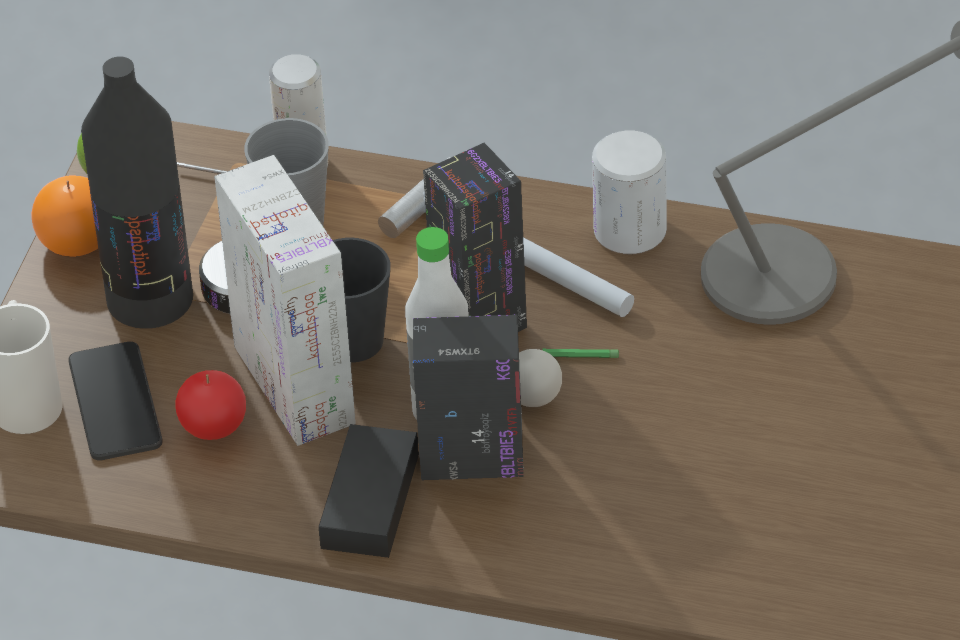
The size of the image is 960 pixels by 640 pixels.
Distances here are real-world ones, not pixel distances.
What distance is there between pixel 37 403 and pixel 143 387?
0.112 metres

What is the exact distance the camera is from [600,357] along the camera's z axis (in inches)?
151.00

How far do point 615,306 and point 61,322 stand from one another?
21.92 inches

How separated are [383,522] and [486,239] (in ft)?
0.990

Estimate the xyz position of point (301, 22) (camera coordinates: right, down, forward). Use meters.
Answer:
(-0.252, -0.420, 5.484)

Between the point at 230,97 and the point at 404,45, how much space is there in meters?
0.260

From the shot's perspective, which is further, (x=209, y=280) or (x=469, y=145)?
(x=469, y=145)

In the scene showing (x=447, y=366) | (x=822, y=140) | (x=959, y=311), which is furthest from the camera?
(x=822, y=140)

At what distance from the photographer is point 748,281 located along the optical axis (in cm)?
387.9

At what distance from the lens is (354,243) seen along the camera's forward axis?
12.538 feet

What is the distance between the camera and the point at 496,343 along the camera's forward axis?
3627 millimetres

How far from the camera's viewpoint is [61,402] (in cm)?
381.2

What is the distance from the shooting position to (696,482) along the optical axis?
3.716m

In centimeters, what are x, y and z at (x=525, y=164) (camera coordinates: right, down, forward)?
(6.2, -21.1, 526.0)

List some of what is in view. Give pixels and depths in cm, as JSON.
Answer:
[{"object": "phone", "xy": [115, 401], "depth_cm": 380.8}, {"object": "bottle", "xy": [136, 202], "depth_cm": 376.4}]

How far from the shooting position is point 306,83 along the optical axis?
3.939 meters

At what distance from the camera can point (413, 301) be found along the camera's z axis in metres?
3.679

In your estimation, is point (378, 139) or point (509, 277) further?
point (378, 139)
